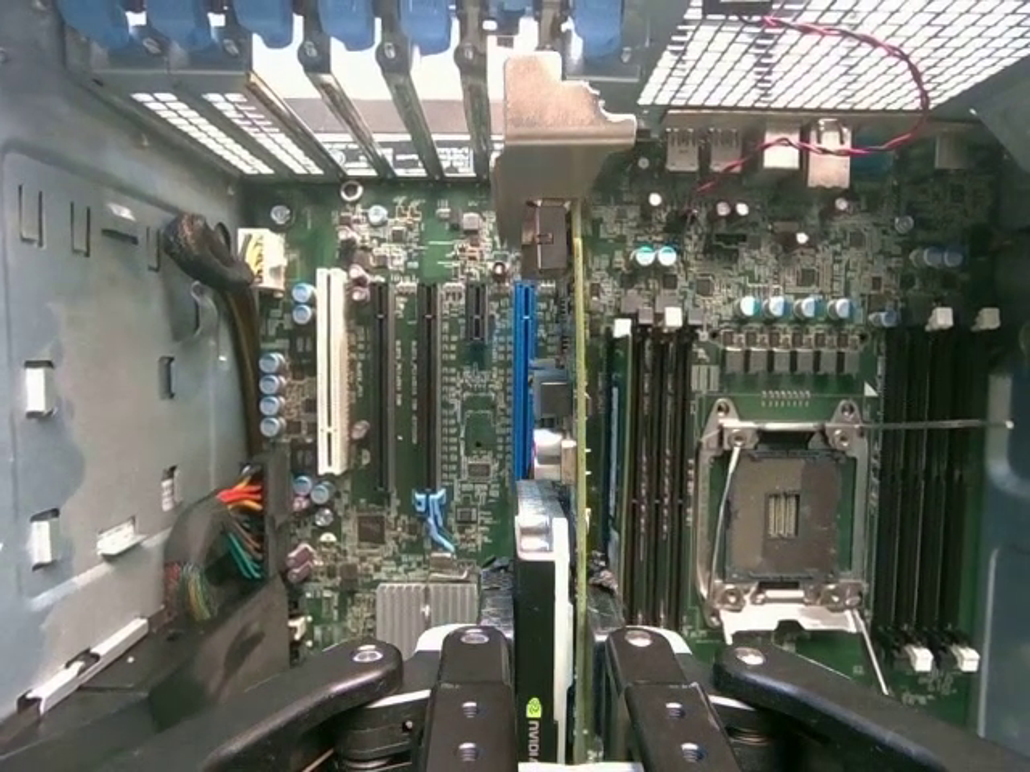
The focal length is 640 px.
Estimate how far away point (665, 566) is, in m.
0.280
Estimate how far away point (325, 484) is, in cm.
27.4
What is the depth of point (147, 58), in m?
0.162
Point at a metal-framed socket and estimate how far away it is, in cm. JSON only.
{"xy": [781, 515], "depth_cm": 28.1}
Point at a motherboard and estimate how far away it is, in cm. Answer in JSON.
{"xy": [451, 418], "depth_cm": 27.9}
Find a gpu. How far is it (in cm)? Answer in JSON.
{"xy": [556, 595], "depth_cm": 12.2}
